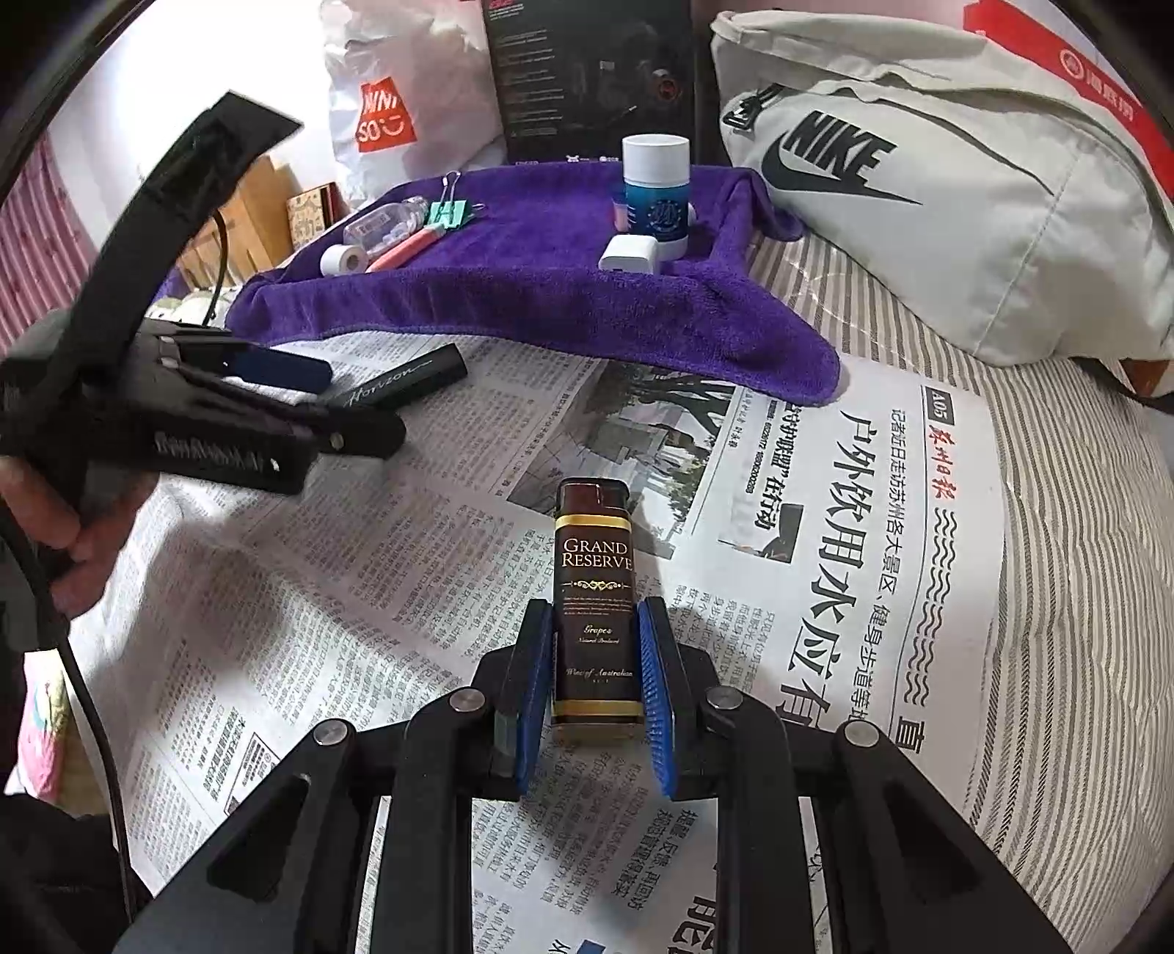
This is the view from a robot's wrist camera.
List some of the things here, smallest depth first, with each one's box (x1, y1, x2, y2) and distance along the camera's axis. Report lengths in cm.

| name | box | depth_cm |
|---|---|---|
| newspaper | [74, 332, 1003, 954] | 12.5 |
| purple towel | [227, 161, 839, 404] | 17.6 |
| blue bottle | [622, 134, 690, 261] | 18.5 |
| white tape roll | [320, 244, 368, 277] | 26.0 |
| clear plastic bottle | [344, 196, 431, 260] | 28.1 |
| green binder clip | [427, 170, 471, 230] | 30.0 |

